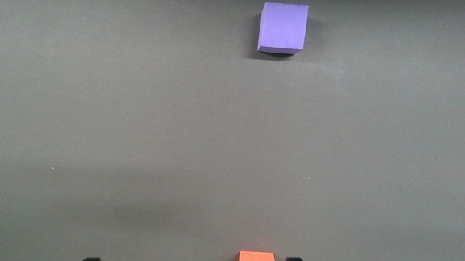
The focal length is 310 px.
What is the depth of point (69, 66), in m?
0.538
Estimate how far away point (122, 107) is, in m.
0.546
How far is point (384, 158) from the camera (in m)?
0.533
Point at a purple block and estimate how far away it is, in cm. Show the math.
Pixel: (282, 19)
Edges: (260, 25), (304, 30)
Size in the image = √((304 − 260)² + (30 − 25)²) = 44 px
True size ≈ 6.3 cm
Distance = focal length × true size ÷ size in the image = 310 × 6.3 ÷ 44 = 44.4 cm
